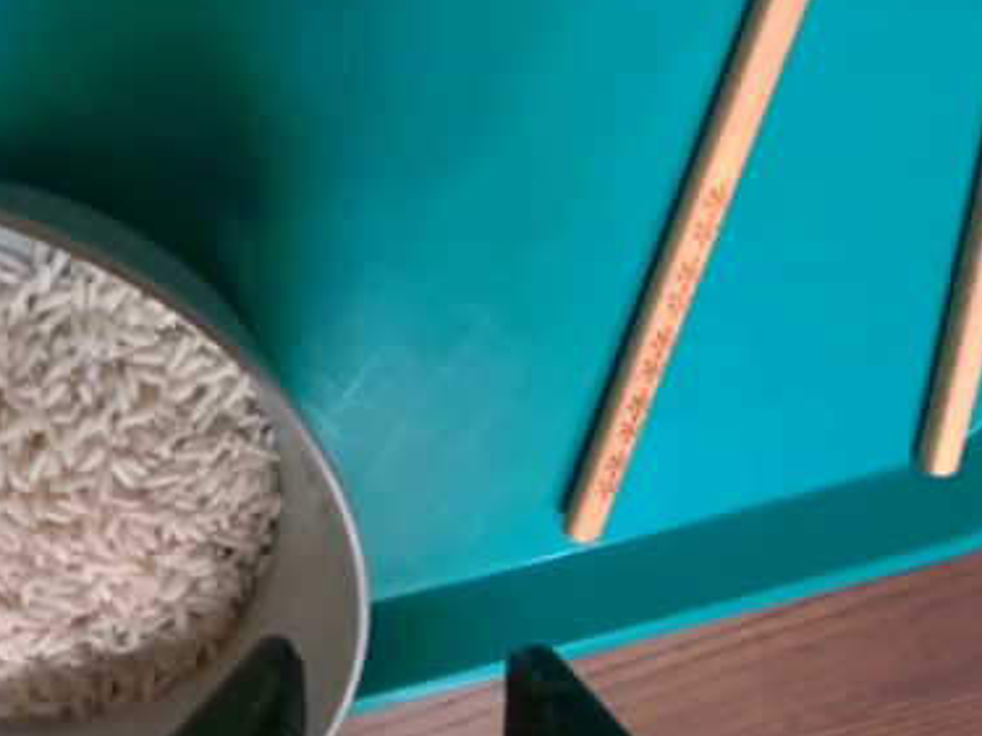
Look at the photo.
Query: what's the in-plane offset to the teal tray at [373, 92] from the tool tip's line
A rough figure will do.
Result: left by 0.01 m / up by 0.05 m
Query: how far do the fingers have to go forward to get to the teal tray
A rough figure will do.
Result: 0.07 m
